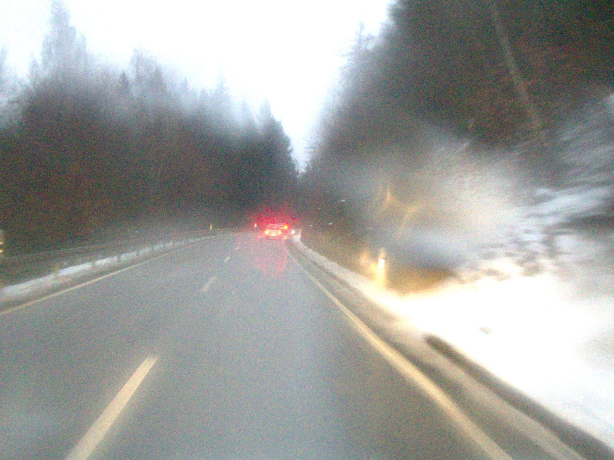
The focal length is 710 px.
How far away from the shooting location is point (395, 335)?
1033 cm

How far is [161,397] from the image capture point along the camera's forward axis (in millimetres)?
6459

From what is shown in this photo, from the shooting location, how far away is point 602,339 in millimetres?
8454

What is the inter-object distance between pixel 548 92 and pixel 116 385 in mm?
14322

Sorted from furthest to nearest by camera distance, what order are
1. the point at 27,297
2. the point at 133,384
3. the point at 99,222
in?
the point at 99,222
the point at 27,297
the point at 133,384

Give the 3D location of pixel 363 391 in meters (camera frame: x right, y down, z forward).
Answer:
(0.53, 1.43, 6.61)

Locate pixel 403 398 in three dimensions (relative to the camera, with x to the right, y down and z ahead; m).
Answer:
(0.88, 1.47, 6.49)

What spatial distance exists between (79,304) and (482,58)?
1321cm

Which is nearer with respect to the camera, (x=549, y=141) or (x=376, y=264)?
(x=376, y=264)

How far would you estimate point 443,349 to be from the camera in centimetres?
894

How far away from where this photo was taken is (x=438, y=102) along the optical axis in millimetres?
32741

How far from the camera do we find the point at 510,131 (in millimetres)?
19514

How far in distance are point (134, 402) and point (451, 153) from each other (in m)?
28.3

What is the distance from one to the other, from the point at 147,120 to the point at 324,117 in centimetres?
1388

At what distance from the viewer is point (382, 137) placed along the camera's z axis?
146 feet

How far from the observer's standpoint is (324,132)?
185 feet

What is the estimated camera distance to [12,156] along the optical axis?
41.0 m

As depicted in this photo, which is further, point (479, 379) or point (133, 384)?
point (479, 379)

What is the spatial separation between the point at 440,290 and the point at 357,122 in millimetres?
41705

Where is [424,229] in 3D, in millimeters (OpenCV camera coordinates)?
(2457, -22, 14874)

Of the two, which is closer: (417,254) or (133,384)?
(133,384)

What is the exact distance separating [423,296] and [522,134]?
8.33 m

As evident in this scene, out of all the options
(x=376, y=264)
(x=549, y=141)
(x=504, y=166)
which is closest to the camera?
(x=376, y=264)
